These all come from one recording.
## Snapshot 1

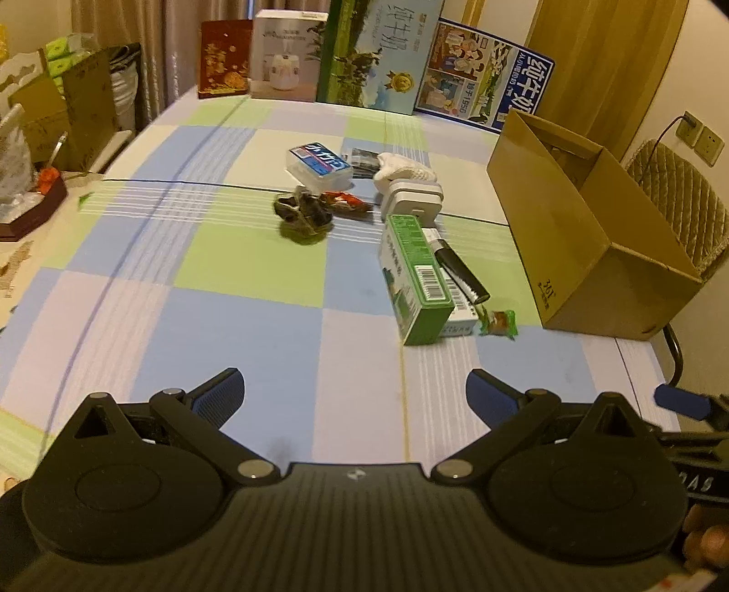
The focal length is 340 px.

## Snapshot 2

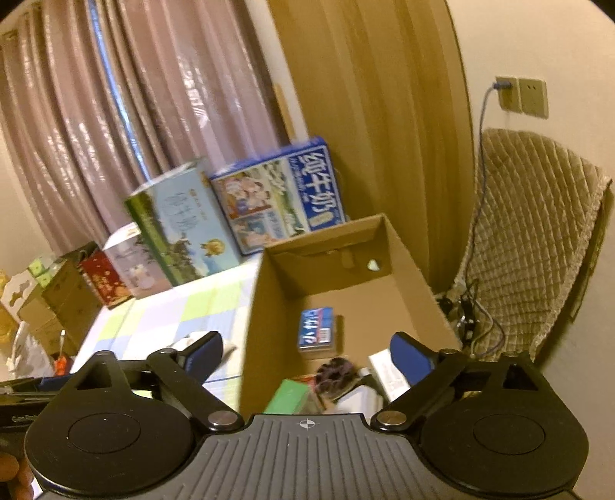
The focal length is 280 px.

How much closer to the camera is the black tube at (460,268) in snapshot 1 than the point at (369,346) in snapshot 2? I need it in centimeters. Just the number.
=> 9.7
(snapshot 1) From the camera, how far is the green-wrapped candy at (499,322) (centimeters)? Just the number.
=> 31.4
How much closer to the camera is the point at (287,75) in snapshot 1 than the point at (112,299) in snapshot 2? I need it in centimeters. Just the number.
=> 14.7
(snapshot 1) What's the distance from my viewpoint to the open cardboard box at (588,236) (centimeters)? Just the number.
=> 26.9
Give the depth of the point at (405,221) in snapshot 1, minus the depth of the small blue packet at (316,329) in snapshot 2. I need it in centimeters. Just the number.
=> -11.3
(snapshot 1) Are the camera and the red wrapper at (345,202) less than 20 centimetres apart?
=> no
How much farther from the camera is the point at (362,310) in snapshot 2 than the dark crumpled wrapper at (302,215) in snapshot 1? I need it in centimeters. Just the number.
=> 15.0
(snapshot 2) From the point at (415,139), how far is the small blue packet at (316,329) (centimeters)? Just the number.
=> 60.6
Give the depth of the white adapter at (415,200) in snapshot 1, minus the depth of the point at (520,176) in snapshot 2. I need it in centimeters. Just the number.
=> -15.7
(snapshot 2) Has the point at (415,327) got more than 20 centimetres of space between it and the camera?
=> yes
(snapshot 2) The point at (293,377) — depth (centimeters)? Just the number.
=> 40.8
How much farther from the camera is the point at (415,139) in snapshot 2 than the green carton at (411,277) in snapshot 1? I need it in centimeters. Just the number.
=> 43.8
